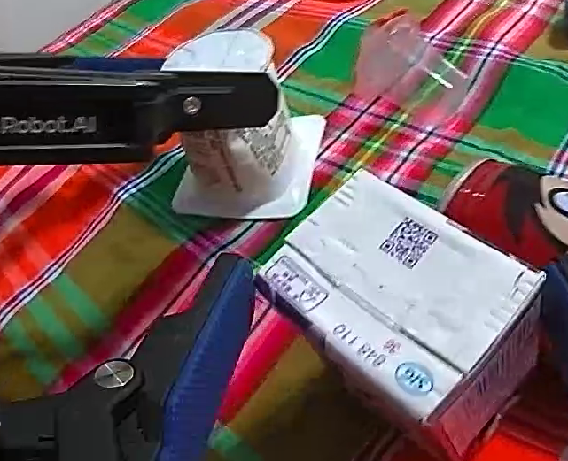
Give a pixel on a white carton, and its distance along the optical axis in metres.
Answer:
(416,313), 0.100 metres

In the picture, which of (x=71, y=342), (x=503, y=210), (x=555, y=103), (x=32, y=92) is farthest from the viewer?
(x=555, y=103)

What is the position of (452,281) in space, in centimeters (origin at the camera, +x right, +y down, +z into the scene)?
(3.1, 1.0, 9.9)

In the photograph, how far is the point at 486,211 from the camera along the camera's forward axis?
0.149 meters

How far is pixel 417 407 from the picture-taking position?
0.308 ft

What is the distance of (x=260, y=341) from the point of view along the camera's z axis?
0.637ft

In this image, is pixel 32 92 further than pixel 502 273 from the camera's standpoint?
Yes

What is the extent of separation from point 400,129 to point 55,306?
0.175 m

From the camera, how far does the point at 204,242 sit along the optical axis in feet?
0.741

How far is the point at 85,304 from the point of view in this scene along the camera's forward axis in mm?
220

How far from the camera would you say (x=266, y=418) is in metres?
0.175

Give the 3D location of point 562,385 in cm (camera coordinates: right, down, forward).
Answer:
(8.4, 5.3, 15.2)

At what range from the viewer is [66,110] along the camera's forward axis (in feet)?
0.403

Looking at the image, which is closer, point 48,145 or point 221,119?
point 48,145

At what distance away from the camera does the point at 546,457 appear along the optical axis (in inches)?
5.55

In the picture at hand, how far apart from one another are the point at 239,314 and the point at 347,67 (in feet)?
0.683

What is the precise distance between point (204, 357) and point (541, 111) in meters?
0.206

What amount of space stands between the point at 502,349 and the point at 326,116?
0.182 m
